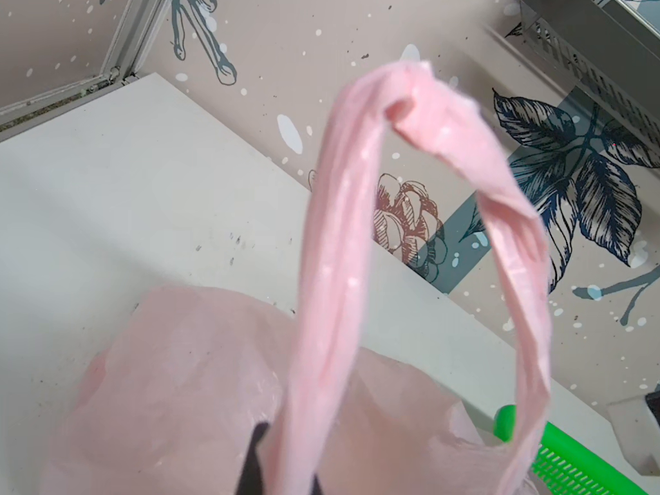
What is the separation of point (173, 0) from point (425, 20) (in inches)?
14.29

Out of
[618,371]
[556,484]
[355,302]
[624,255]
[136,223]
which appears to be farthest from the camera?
[618,371]

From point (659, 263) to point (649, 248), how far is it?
0.03m

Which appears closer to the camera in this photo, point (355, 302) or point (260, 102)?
point (355, 302)

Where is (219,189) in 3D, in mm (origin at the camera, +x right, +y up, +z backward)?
(-144, 71, -538)

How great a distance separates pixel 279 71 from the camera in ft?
2.06

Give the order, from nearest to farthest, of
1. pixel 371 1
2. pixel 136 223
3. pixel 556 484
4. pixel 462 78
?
pixel 136 223 < pixel 556 484 < pixel 371 1 < pixel 462 78

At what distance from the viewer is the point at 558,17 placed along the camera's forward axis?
434 mm

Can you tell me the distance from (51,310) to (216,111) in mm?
437

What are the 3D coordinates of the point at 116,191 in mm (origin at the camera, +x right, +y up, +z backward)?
(-221, 54, -417)

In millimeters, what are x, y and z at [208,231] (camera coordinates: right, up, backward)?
(-139, 18, -475)

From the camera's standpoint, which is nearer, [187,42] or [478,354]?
[187,42]

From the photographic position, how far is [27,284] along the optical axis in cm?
30.2

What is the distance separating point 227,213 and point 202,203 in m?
0.03

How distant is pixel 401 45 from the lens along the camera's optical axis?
60.3 centimetres

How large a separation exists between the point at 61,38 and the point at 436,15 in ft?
1.59

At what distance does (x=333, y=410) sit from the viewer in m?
0.09

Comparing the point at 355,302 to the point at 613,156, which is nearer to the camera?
the point at 355,302

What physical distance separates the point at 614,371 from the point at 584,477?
1.373 feet

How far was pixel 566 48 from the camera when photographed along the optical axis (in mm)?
448

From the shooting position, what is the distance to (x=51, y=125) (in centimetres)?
41.0

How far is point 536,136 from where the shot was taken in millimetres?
656

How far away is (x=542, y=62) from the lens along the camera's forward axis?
609 millimetres
